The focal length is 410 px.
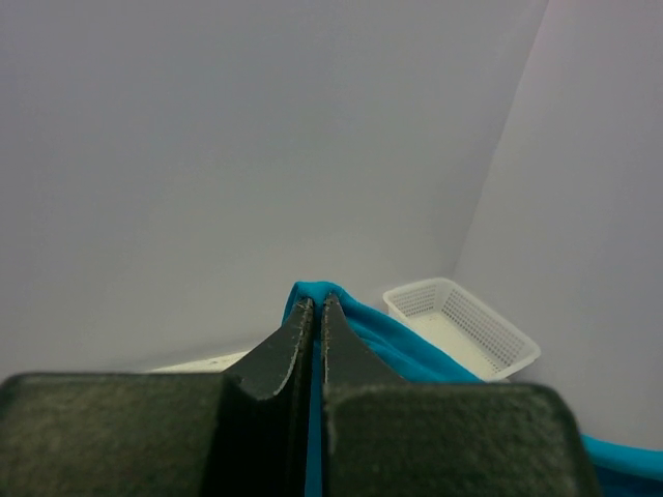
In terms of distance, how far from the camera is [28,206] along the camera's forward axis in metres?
0.61

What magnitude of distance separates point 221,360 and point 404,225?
21.60 inches

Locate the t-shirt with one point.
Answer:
(373, 335)

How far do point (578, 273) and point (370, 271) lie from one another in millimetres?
480

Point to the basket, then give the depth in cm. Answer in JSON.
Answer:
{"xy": [461, 326], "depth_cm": 115.4}

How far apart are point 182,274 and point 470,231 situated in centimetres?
78.1

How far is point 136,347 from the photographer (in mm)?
831

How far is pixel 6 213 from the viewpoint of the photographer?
0.61m

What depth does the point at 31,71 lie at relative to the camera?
53.1 centimetres

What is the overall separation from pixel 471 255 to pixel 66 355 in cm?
100.7

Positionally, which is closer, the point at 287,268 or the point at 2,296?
the point at 2,296

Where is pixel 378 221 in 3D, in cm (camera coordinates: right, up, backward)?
(9.7, 7.4, -96.9)

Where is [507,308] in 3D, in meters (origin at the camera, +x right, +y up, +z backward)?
(0.450, -0.150, -1.072)

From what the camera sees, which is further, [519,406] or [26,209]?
[26,209]

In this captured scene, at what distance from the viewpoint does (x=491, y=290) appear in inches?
43.79

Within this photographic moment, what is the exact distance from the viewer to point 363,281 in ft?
3.45

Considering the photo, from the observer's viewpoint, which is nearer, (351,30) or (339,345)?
(339,345)

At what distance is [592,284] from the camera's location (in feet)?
2.86

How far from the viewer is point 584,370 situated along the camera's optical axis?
899mm
